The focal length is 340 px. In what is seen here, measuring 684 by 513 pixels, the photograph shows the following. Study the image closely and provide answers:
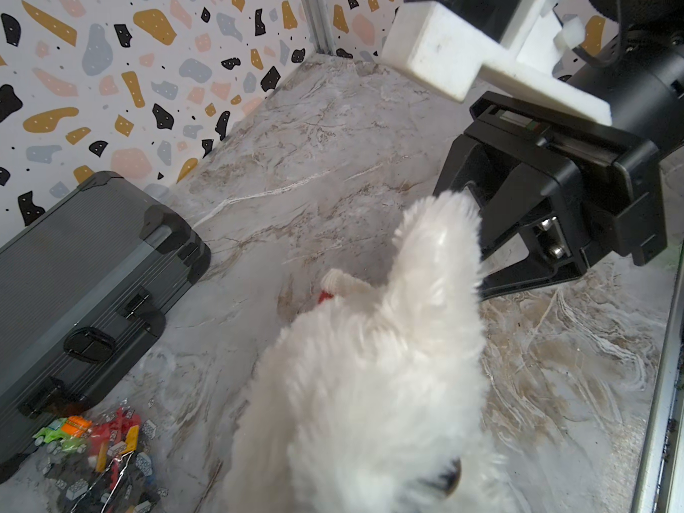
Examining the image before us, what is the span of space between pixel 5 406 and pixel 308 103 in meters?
0.590

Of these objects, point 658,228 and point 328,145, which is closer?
point 658,228

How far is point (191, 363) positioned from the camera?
1.388ft

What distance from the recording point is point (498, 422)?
1.031 feet

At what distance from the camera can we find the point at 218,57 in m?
0.641

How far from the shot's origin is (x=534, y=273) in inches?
6.57

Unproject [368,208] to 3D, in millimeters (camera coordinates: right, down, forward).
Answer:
(39, -64, 491)

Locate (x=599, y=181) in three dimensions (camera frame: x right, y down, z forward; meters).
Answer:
(0.104, -0.028, 0.131)

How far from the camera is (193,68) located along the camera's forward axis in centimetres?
61.5

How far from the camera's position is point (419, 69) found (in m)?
0.111

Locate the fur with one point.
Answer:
(380, 383)

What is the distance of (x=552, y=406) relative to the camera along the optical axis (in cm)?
31.0

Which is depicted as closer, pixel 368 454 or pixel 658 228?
pixel 368 454

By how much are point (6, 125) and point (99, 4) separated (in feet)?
0.643

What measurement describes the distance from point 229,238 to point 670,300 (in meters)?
0.549

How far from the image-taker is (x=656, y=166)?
0.117 meters

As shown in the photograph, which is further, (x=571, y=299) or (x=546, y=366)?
(x=571, y=299)

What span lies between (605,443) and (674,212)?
0.911ft
